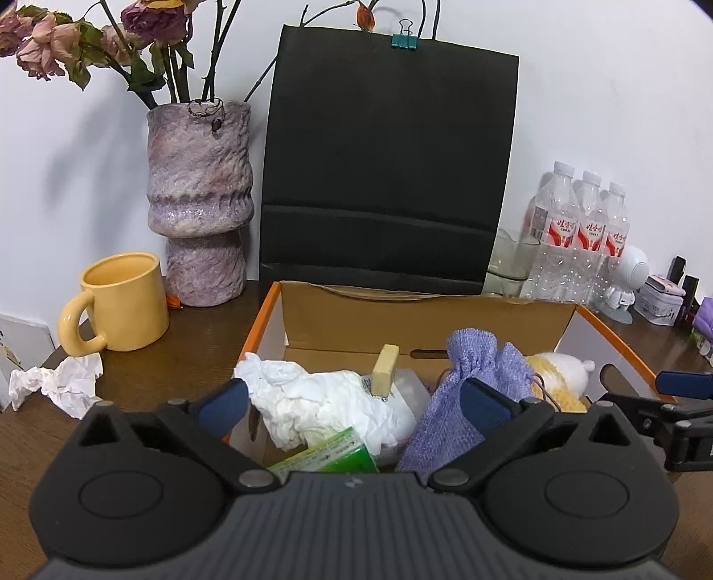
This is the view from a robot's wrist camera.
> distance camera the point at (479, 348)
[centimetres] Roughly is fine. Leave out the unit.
19
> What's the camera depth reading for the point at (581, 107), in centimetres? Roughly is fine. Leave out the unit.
36
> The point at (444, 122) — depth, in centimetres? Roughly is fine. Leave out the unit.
29
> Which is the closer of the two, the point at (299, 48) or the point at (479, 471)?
point at (479, 471)
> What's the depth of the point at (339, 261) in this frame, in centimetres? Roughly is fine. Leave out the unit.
36
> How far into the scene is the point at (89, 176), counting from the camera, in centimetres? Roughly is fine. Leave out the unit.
40
